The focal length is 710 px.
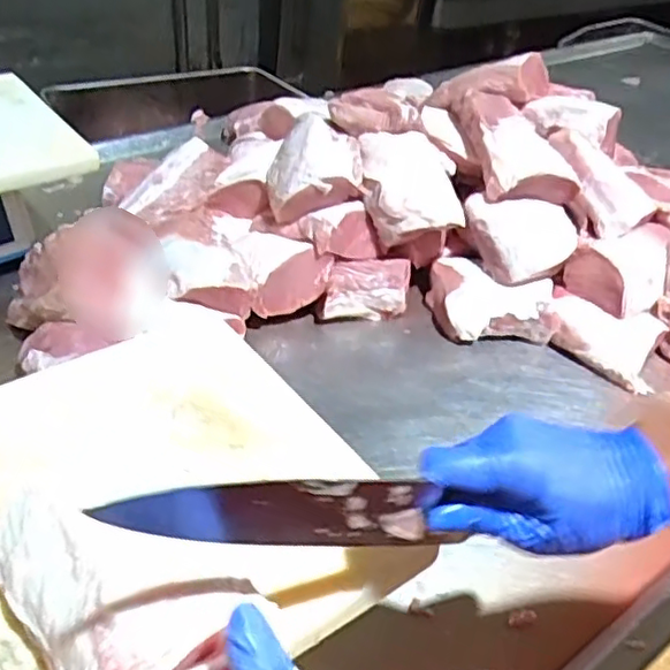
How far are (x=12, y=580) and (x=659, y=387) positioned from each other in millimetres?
803

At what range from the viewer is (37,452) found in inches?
19.86

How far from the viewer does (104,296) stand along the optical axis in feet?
2.699

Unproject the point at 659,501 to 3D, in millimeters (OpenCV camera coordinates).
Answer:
(173, 89, 379)

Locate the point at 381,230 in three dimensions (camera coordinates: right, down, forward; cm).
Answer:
(6.1, -13.6, 92.8)

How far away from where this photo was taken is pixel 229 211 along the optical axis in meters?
1.007

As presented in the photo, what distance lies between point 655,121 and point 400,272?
875mm

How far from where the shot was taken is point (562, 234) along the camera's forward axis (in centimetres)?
95.4

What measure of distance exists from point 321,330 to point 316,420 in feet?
1.300

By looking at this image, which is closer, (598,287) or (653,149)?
(598,287)

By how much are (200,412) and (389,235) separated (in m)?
0.457

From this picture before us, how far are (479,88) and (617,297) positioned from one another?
0.365 m

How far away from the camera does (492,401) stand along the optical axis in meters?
0.835

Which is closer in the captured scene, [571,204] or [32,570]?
[32,570]

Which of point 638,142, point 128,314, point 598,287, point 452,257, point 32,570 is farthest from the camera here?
point 638,142

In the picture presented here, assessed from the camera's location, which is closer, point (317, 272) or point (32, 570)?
point (32, 570)

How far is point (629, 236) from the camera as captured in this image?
0.944 meters

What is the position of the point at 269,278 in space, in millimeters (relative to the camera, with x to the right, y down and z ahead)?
(-81, -71, 882)

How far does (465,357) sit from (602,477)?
0.528 m

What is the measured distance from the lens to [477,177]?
1.040m

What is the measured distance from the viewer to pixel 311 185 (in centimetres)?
90.1

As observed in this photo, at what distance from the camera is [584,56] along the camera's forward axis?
6.702ft

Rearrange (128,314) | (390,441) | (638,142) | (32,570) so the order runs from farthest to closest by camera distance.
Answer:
1. (638,142)
2. (128,314)
3. (390,441)
4. (32,570)
